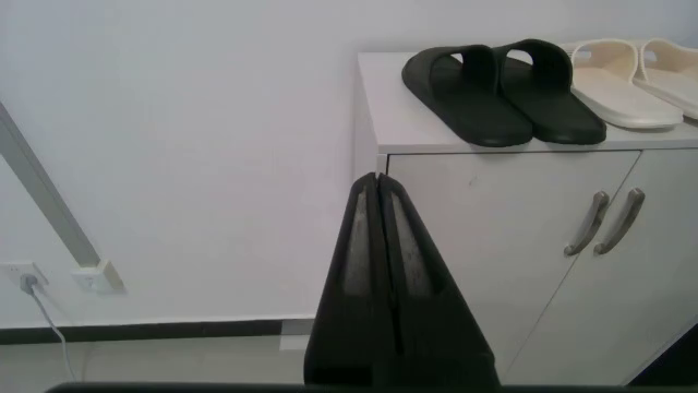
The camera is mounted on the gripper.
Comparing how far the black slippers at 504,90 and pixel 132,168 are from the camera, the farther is pixel 132,168.
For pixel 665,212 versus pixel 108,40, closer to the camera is pixel 665,212.
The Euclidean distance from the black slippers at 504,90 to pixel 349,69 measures 22.9 cm.
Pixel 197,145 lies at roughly 55.1 cm from the camera.
